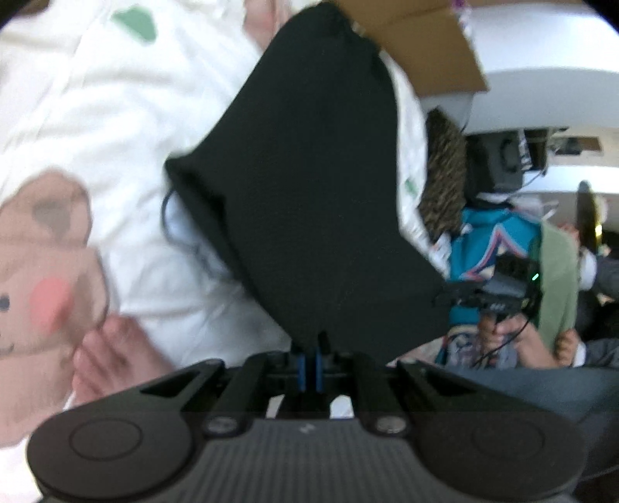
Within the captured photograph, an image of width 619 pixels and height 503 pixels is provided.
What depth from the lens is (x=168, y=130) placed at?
0.585 ft

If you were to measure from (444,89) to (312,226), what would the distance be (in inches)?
21.18

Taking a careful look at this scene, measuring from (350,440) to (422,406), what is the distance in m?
0.026

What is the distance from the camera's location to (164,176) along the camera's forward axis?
182 mm

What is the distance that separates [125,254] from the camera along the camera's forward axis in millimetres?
165

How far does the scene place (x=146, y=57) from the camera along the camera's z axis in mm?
150

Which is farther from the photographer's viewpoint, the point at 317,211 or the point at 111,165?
the point at 317,211

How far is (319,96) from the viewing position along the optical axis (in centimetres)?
28.4

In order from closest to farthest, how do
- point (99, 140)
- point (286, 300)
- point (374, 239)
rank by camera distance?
point (99, 140)
point (286, 300)
point (374, 239)

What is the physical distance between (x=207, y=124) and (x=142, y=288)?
13.8cm

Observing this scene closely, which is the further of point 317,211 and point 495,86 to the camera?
point 495,86

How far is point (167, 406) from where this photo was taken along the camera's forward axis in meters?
0.062

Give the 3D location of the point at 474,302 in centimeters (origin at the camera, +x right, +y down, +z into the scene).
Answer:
(24.5, 4.7, 37.2)

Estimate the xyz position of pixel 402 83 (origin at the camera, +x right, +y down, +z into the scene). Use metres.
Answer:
(0.202, -0.398, 0.497)

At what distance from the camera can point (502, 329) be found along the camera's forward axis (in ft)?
1.232

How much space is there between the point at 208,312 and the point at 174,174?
0.109 metres

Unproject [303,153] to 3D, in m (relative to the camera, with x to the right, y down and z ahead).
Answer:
(-0.005, -0.116, 0.271)

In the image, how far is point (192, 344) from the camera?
0.671ft

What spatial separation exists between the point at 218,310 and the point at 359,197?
210 mm

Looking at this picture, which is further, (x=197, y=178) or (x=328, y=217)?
(x=328, y=217)

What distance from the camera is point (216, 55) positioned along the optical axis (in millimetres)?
200

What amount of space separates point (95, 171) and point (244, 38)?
0.659ft

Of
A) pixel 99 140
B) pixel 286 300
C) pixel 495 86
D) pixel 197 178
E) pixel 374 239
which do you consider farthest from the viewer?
pixel 495 86
